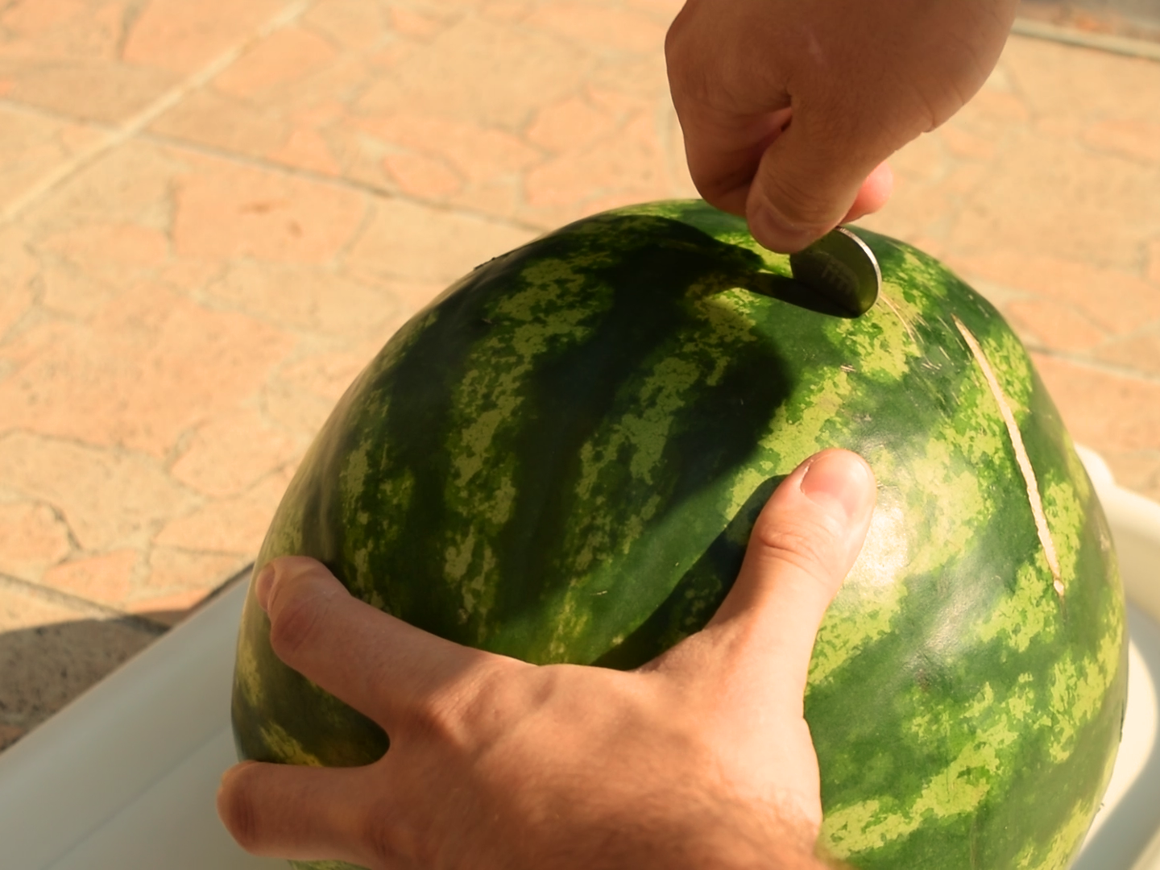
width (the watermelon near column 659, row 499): 10 inches
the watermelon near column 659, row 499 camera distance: 26 inches
